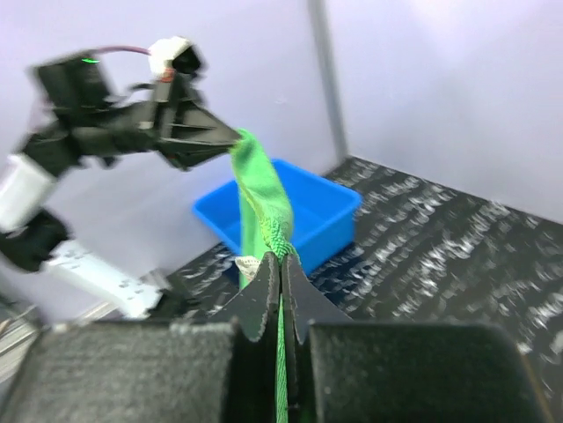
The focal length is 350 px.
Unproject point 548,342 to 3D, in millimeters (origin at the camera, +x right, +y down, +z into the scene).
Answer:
(435, 210, 563)

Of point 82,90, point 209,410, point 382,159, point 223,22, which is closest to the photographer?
point 209,410

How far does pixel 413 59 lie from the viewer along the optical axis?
83.1cm

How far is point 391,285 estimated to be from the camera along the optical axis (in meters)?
0.736

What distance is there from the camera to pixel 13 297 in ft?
2.628

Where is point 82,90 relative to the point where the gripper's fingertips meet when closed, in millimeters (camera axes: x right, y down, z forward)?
(-219, -155, 222)

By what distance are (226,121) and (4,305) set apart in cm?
68.5

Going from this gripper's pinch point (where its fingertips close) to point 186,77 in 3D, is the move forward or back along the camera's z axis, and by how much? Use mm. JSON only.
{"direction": "forward", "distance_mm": 272}

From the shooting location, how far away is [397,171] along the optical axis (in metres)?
1.064

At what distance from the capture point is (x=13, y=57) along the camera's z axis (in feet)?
2.144

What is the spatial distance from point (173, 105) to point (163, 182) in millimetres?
565

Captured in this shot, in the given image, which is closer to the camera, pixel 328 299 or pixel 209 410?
pixel 209 410

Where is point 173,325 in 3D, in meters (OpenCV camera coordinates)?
(-0.011, 0.011, 0.034)

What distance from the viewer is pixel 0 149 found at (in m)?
0.693

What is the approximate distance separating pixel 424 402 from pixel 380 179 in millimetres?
1068

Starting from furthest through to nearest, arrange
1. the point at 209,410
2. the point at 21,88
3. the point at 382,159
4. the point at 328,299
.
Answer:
the point at 382,159 → the point at 21,88 → the point at 328,299 → the point at 209,410

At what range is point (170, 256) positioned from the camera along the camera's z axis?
99.9 cm

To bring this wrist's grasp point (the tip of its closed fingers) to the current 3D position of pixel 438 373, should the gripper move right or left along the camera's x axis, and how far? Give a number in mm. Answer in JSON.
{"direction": "right", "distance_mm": 16}

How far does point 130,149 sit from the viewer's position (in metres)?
0.394

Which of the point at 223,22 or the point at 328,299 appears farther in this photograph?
the point at 223,22

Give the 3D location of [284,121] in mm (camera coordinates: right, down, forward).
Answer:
(-2, -287, 1053)

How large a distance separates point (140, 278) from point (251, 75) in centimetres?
64.2

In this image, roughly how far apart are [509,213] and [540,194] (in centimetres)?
7.5

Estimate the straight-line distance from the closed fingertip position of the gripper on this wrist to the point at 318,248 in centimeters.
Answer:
63.7

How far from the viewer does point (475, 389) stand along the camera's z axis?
3.0cm

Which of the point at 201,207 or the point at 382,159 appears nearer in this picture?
the point at 201,207

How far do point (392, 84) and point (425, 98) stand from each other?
103 millimetres
